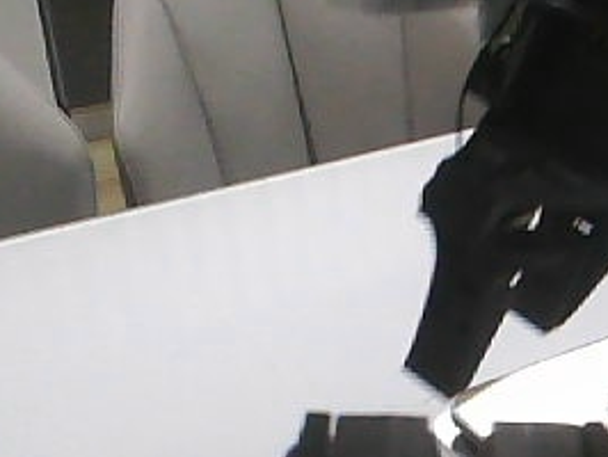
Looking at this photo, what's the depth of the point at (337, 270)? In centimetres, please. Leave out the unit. 81.2
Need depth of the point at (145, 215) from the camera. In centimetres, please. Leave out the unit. 94.3
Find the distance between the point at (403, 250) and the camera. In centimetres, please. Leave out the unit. 83.4
